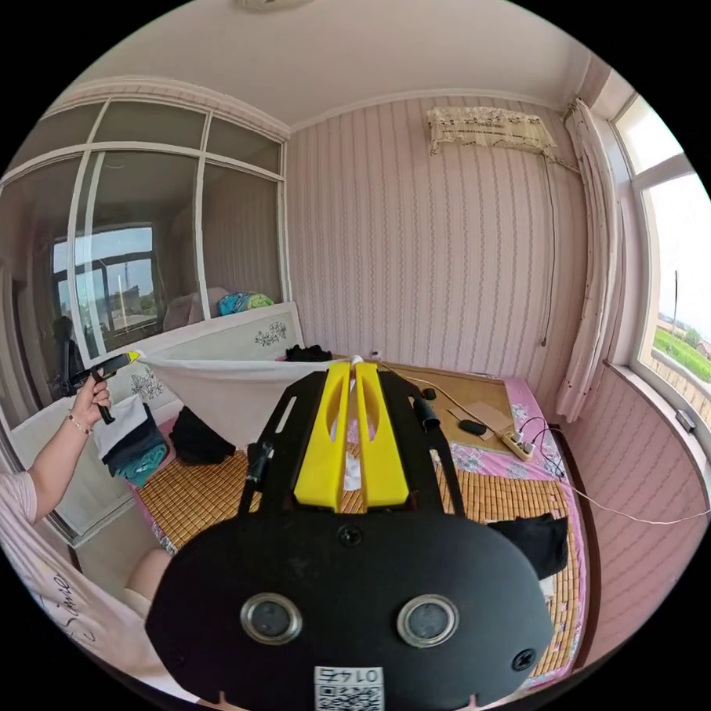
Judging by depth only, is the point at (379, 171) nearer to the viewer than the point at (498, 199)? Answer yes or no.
no
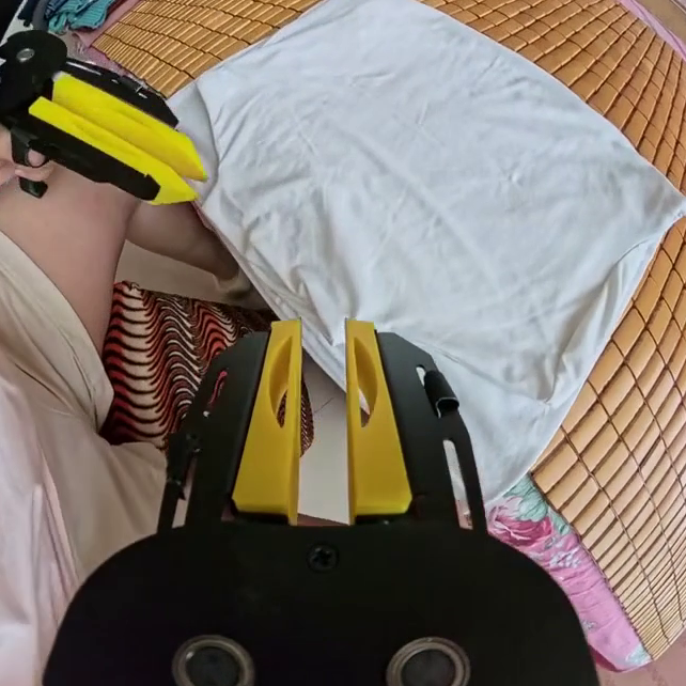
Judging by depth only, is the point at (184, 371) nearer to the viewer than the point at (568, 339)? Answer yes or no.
no
